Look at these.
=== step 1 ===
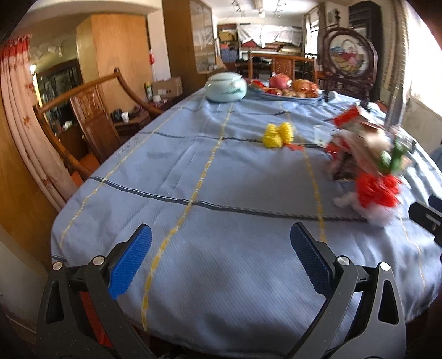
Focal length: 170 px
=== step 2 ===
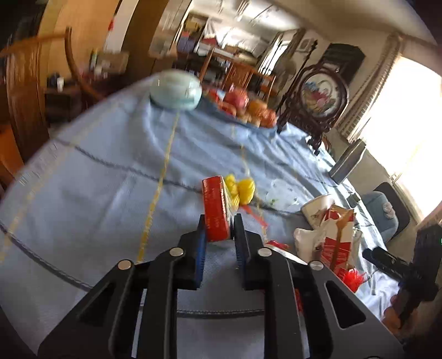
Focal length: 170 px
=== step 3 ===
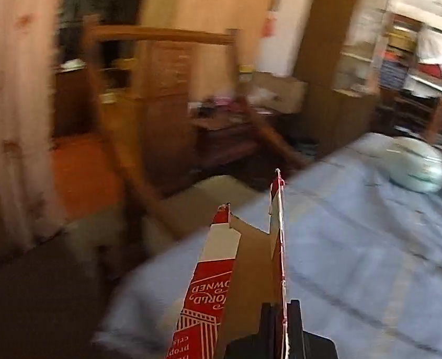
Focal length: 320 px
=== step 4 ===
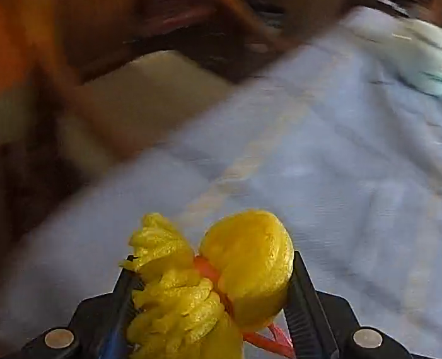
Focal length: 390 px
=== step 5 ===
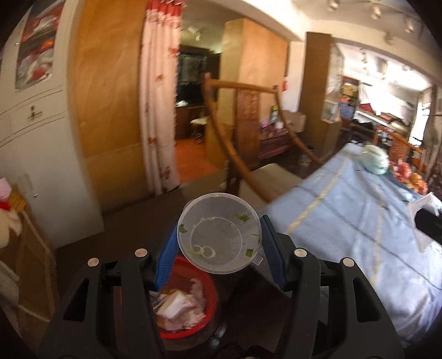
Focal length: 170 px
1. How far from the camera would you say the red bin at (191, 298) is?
About 30.7 cm.
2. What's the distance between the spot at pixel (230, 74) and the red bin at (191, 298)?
Close to 208.0 cm.
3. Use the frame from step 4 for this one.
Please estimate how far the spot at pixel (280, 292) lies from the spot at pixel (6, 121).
154.4 cm or so.
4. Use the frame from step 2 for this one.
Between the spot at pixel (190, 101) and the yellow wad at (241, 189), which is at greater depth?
The spot at pixel (190, 101), I'd say.
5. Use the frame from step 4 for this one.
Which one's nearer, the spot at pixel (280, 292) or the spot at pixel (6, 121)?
The spot at pixel (280, 292), I think.
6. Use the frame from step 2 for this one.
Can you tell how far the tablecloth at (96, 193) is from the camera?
It's about 16.1 cm away.
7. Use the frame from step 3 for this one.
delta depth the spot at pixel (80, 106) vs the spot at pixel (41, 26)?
191.7 cm.
